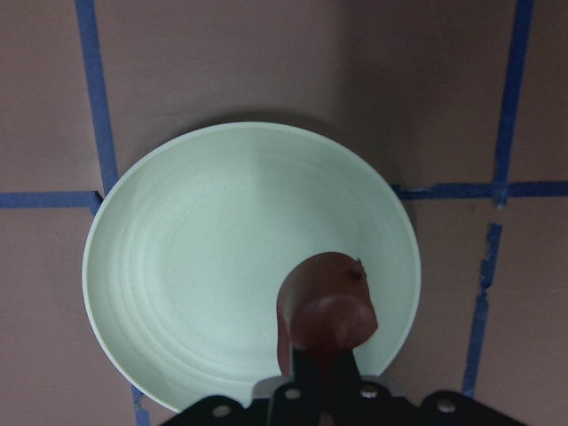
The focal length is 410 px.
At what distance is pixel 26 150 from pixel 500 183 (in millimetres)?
295

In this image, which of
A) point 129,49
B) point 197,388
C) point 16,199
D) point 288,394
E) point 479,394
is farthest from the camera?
point 479,394

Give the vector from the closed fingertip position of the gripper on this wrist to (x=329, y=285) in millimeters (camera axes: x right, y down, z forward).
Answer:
(4, -31, -8)

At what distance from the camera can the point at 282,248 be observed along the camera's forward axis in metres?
0.266

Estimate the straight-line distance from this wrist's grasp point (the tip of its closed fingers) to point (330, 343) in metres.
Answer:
0.019

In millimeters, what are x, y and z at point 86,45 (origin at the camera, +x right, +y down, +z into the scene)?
(-113, -94, 230)

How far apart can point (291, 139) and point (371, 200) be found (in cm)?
5.9

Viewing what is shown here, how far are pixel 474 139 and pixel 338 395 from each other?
0.194 metres

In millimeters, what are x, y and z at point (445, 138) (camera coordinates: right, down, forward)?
(96, -46, 252)

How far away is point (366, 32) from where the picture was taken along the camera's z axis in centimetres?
23.3

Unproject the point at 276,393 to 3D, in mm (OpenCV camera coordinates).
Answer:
(-3, 51, 115)

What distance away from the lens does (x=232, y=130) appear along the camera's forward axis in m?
0.224

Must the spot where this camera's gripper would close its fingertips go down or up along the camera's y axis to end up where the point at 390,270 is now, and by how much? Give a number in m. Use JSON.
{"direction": "up", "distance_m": 0.022}

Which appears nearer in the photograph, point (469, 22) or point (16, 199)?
point (469, 22)

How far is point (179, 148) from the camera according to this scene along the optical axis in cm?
22.7

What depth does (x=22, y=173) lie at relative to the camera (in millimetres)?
251

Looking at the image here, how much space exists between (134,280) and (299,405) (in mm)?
187

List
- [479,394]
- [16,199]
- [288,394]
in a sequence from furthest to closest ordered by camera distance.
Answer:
[479,394]
[16,199]
[288,394]

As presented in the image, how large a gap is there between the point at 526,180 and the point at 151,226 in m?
0.239

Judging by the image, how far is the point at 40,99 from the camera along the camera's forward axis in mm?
239

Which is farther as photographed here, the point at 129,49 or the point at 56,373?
the point at 56,373

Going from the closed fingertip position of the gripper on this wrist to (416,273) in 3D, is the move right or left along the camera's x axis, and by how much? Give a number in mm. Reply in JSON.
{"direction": "right", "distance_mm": 66}

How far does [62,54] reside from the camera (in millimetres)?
232

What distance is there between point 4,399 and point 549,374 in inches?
16.02

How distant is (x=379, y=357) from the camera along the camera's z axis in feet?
0.871

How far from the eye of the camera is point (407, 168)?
25.7 cm

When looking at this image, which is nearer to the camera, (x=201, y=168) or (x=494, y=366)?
(x=201, y=168)
